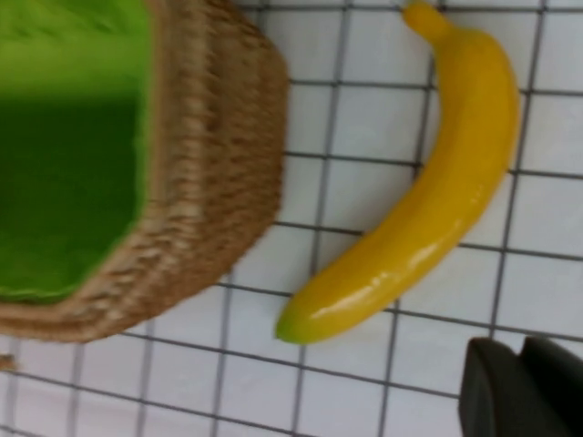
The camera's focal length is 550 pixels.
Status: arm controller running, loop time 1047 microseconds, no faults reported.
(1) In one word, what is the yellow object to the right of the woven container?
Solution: Banana
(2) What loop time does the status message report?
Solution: 1047 microseconds
(3) How far away does the spot at (256, 383) sit from the point where this was shot (mm)? Answer in a sentence.
Solution: Its depth is about 352 mm.
(4) Please tell me the depth of the banana @ (427, 209) as seen from the camera. Measure in mm. Tell me briefly.
Solution: Depth: 281 mm.
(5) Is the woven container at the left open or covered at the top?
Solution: Open at the top
(6) In terms of depth, which comes first from the camera: the spot at (234, 328) or the spot at (512, 253)? Answer in a sentence.
Solution: It looks like the spot at (512, 253) is nearer.
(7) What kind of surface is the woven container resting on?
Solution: It is resting on a white surface with a dark grid pattern.
